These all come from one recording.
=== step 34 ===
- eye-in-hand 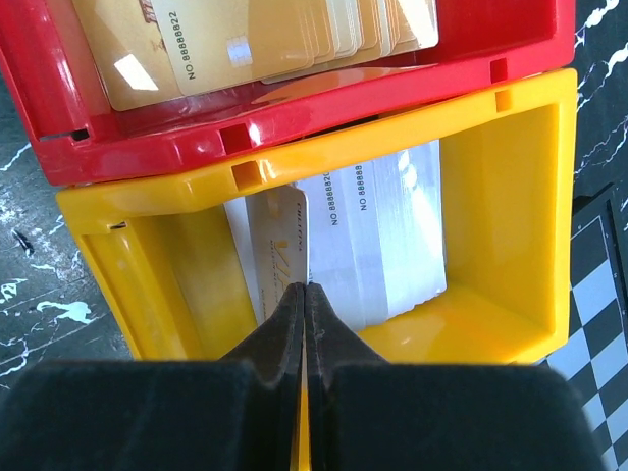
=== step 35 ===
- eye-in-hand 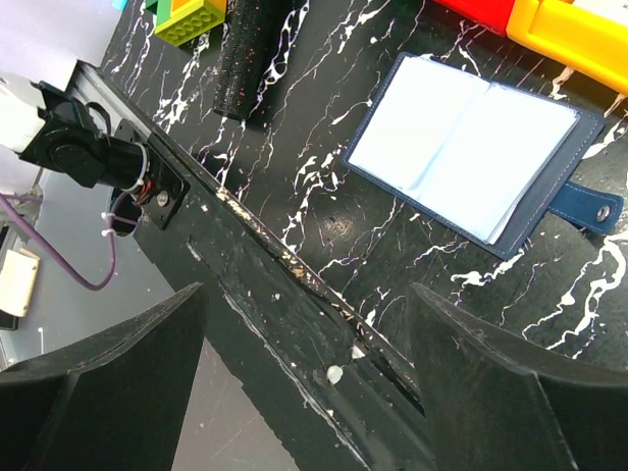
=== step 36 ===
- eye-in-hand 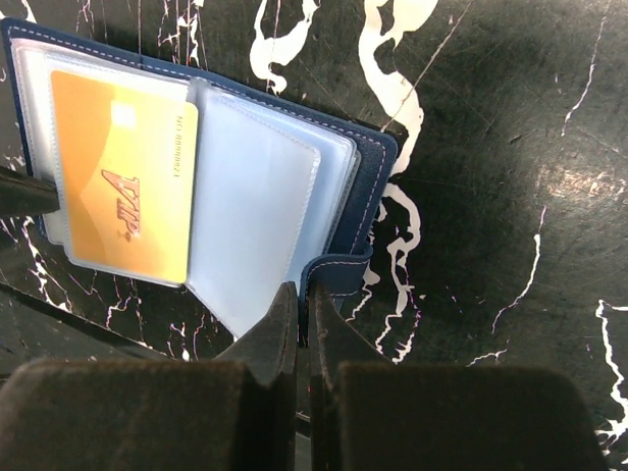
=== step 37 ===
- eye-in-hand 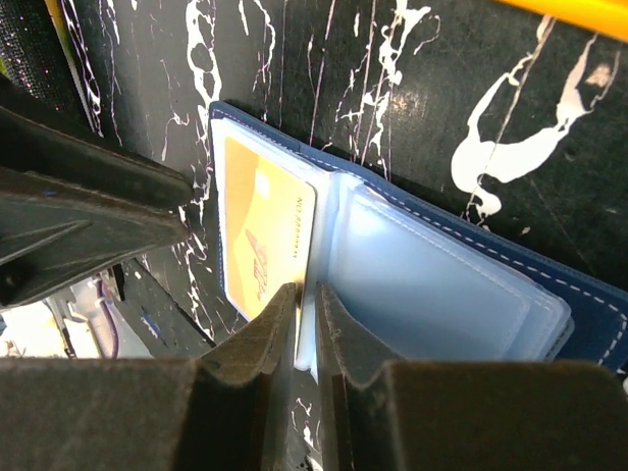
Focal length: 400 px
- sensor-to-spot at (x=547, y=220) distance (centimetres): 8.9
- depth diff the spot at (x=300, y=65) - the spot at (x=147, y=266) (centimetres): -19.8
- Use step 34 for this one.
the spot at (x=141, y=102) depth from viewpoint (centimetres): 15.3
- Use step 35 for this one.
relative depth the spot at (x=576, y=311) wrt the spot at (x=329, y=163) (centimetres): -11.9
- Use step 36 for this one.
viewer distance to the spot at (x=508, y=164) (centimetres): 12.7
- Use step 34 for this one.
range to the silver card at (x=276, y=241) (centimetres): 15.6
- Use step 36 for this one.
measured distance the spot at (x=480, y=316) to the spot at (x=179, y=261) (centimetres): 12.9
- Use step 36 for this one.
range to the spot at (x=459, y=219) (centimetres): 14.0
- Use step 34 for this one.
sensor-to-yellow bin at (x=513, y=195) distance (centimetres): 16.7
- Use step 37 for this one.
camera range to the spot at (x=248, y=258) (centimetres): 17.0
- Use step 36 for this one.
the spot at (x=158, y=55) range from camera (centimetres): 15.7
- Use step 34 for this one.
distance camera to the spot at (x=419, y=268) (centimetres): 21.2
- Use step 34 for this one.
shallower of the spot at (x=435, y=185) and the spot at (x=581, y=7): spot at (x=435, y=185)
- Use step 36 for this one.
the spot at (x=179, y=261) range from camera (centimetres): 18.0
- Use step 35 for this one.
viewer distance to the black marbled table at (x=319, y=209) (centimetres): 36.1
